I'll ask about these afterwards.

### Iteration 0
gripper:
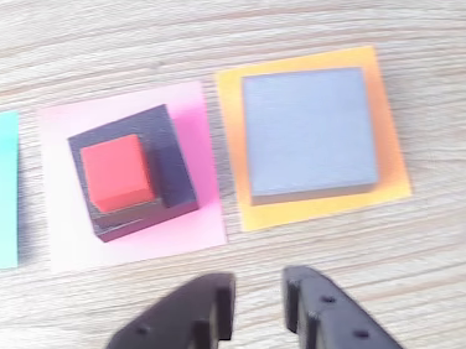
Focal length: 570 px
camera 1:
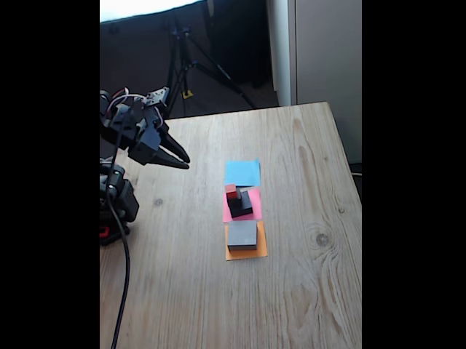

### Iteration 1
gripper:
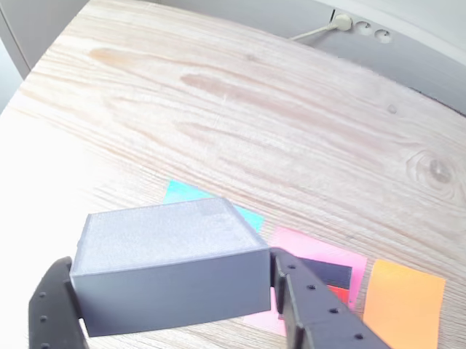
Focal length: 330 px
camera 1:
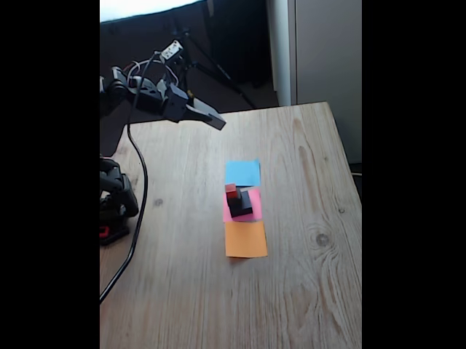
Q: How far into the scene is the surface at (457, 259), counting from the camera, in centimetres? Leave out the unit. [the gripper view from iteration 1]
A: 27.7
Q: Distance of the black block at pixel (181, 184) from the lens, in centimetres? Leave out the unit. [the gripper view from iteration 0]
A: 33.2
